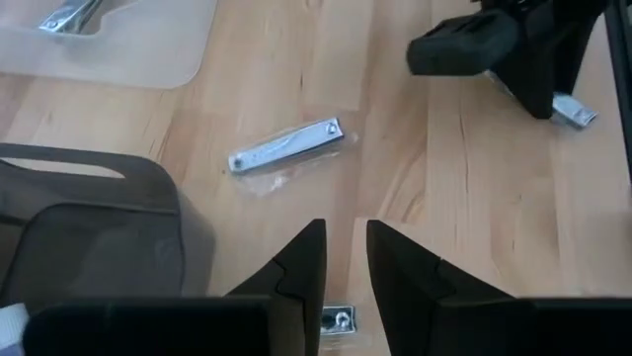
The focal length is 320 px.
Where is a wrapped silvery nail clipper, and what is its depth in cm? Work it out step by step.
Position in the image: (286, 146)
Edges: (237, 178), (344, 130)
Span in the image = √((344 − 237)² + (178 − 130)²) = 117 px
Real span ≈ 8.0 cm
Depth = focal length × real span / span in the image = 320 × 8.0 / 117 = 21.9 cm
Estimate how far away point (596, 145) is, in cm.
23.9
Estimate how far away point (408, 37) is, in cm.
26.2
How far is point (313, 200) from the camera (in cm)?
21.9
